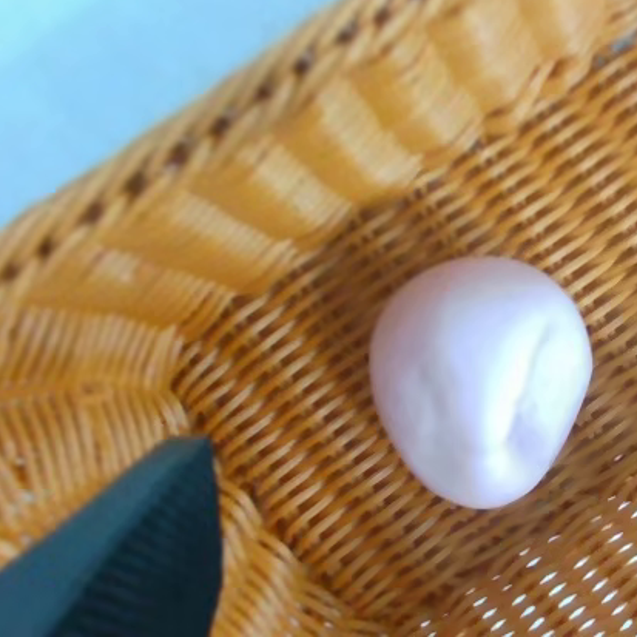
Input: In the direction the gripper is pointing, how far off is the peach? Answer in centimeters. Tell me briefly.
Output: The approach depth from the fingertips to the peach is about 10.6cm.
